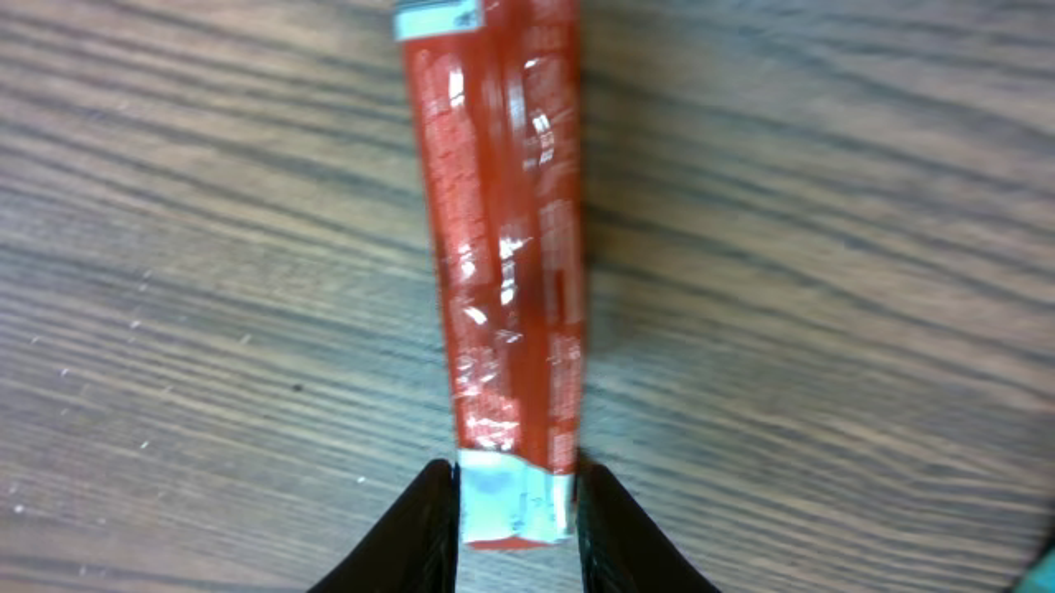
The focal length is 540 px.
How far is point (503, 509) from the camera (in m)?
0.110
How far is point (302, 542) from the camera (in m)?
0.149
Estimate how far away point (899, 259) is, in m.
0.099
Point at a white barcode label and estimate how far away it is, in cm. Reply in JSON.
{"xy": [515, 494], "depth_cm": 11.0}
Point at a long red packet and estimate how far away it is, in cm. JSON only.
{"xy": [488, 48], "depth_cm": 8.8}
